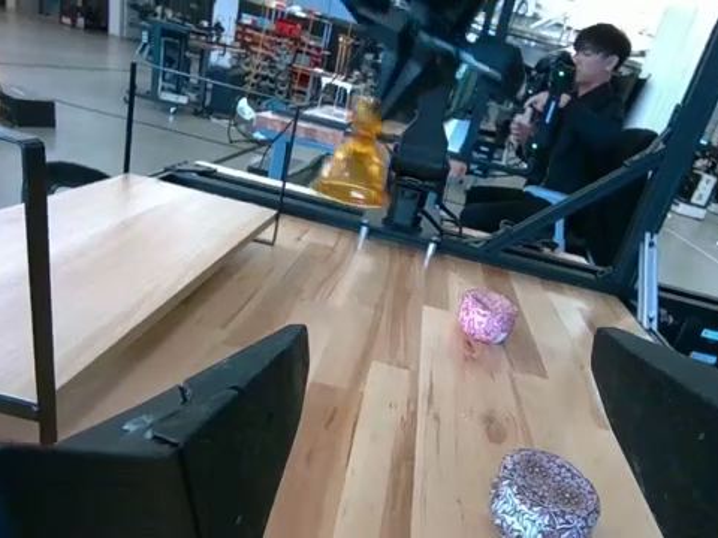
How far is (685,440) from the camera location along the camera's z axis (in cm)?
7.1

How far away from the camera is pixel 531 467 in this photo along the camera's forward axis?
0.292 m

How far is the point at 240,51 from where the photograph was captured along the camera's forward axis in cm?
405.5

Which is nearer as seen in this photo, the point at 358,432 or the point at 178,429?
the point at 178,429

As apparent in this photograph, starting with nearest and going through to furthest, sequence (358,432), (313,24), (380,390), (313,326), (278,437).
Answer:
(278,437)
(358,432)
(380,390)
(313,326)
(313,24)

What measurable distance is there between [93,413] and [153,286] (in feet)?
0.356

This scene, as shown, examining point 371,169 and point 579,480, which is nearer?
point 579,480

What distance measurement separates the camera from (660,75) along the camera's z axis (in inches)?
140.78

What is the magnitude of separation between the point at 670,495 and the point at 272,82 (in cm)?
428.6

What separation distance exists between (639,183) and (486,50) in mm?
505

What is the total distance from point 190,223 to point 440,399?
325 mm

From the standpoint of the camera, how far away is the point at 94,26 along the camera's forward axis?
187.78 inches

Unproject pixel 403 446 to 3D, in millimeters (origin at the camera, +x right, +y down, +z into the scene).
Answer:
(32, 128, 346)

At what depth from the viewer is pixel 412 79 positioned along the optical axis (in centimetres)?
41.5

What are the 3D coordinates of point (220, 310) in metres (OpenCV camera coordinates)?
(-0.129, 0.039, 0.473)

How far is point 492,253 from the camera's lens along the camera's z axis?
2.564 ft

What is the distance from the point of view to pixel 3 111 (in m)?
3.664
